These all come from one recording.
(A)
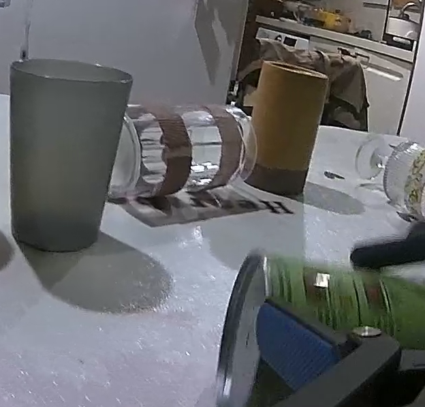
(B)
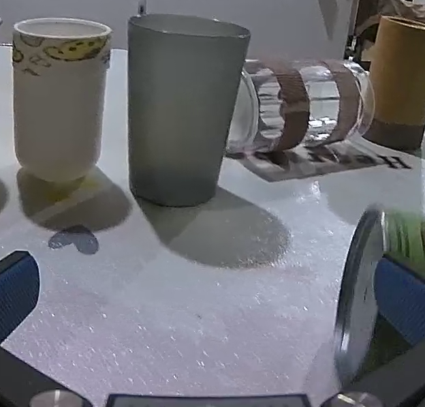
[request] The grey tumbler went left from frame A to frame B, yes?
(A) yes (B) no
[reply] B
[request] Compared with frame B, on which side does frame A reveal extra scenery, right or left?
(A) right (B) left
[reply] A
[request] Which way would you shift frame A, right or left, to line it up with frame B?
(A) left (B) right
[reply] B
